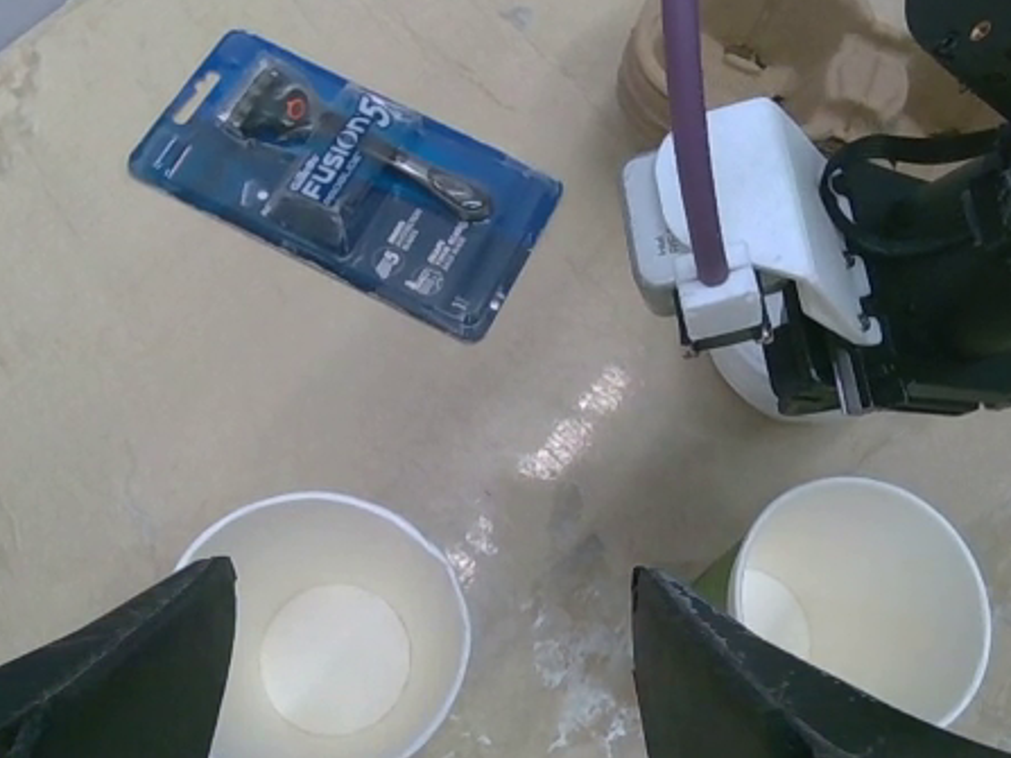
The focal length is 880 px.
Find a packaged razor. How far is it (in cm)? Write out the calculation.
Position in the image: (351, 182)
Opposite edges: (179, 95), (521, 266)
Span in the image = sqrt((521 - 179)^2 + (266 - 95)^2) = 382 px
Real span ≈ 19.8 cm
Distance from the camera = focal length * real span / span in the image = 880 * 19.8 / 382 = 45.6 cm
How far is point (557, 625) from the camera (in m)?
0.39
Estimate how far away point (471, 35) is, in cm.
48.0
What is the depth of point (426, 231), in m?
0.44
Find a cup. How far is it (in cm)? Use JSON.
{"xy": [351, 648], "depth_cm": 35.5}
